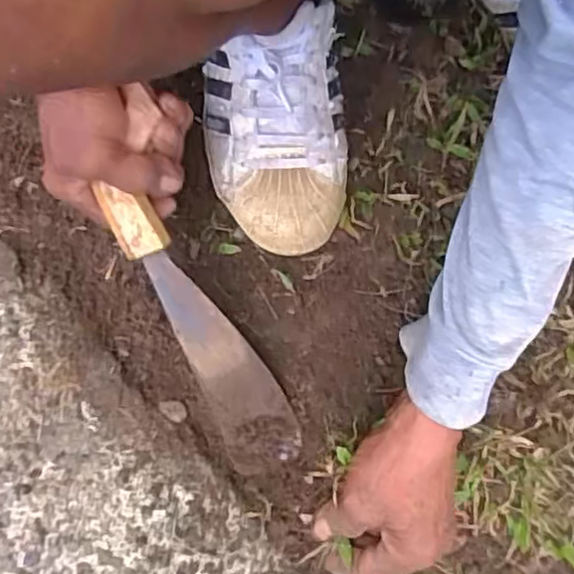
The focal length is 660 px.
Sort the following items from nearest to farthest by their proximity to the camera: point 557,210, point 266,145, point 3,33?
point 3,33 → point 557,210 → point 266,145

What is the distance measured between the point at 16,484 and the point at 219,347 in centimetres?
18.1

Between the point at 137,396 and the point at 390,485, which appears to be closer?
the point at 390,485

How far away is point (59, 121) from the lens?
38.9cm

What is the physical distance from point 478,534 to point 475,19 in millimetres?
392

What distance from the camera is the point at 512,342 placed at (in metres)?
0.383

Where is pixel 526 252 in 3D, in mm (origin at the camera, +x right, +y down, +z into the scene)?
(131, -20, 355)

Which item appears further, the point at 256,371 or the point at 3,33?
the point at 256,371

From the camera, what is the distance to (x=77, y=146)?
0.386m

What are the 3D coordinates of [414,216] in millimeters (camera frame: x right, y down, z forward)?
(98, -56, 497)

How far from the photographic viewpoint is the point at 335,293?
50.6cm

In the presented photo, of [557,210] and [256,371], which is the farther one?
[256,371]

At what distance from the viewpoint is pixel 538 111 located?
0.333 metres

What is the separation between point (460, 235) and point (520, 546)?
0.754 ft

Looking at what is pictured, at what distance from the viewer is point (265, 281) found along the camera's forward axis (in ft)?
1.645

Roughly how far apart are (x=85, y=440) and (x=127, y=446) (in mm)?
32

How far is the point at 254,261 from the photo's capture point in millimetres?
505

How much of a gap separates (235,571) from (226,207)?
0.860ft

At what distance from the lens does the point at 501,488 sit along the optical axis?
0.471 meters

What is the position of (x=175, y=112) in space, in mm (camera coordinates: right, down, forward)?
(-73, -116, 426)

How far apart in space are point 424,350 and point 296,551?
18.2 centimetres

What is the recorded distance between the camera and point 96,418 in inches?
19.71

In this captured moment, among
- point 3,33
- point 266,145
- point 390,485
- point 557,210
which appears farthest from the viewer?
point 266,145
